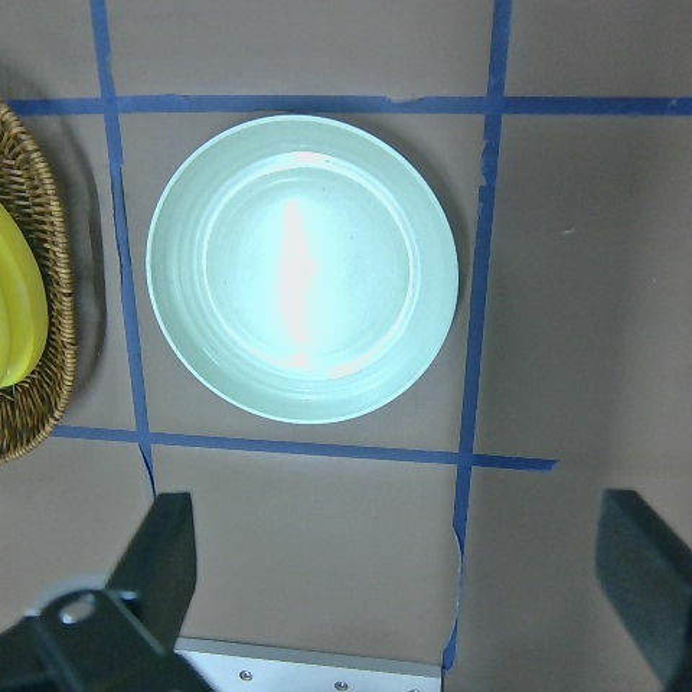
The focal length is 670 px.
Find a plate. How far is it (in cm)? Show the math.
Pixel: (303, 270)
Edges: (147, 269), (457, 269)
Size in pixels = 457 - 147 = 310 px
Real size ~ 19.6 cm
Distance = focal length * real size / size in pixels = 670 * 19.6 / 310 = 42.4 cm
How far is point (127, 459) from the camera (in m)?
0.512
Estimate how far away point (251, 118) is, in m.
0.415
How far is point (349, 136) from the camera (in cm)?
39.0
